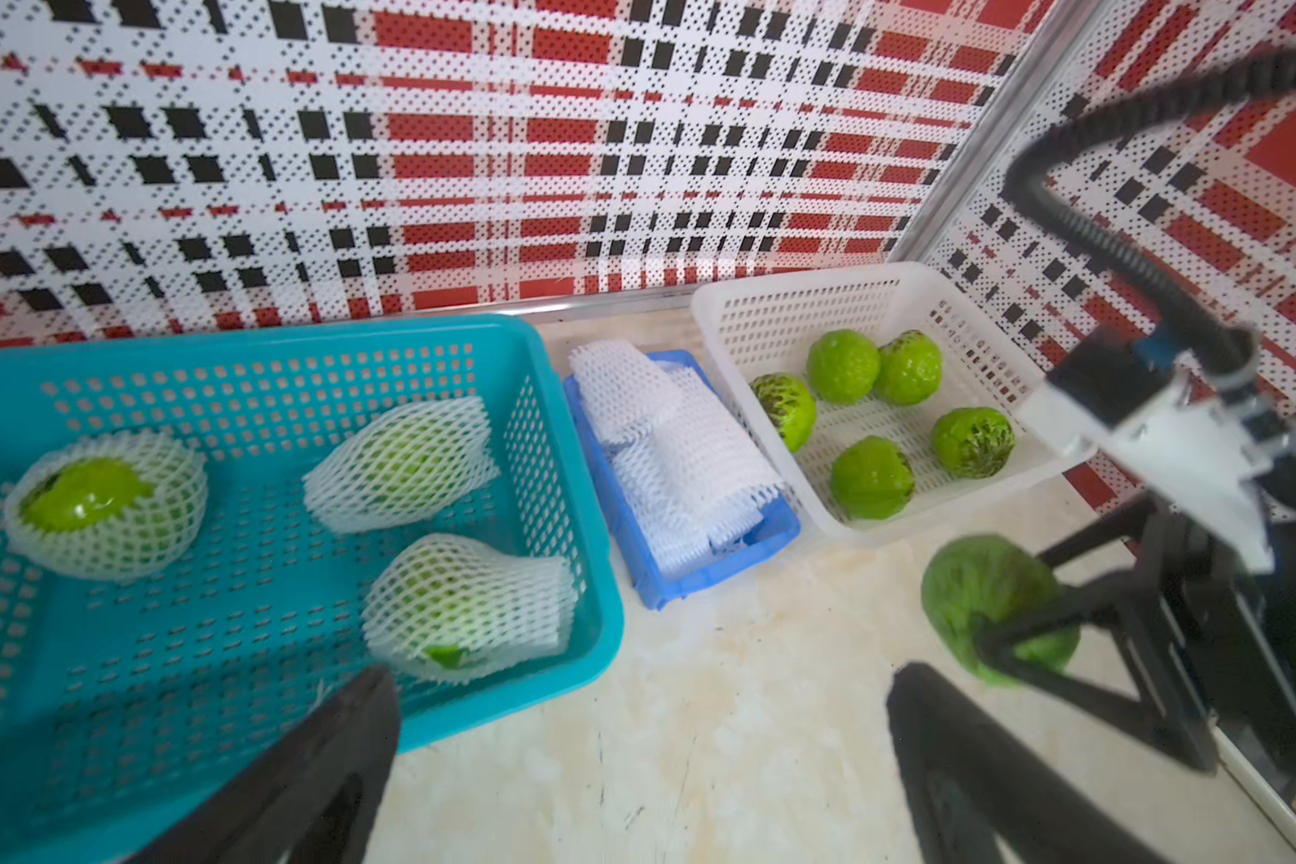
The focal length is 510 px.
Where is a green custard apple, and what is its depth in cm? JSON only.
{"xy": [782, 396], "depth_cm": 46.2}
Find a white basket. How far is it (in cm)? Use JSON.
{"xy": [762, 320], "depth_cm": 53.8}
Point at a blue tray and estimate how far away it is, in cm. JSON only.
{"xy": [778, 528], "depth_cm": 41.9}
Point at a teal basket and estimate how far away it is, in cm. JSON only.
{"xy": [97, 698], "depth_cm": 29.4}
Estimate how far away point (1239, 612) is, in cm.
17.0
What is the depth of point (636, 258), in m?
0.641
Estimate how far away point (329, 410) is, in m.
0.385
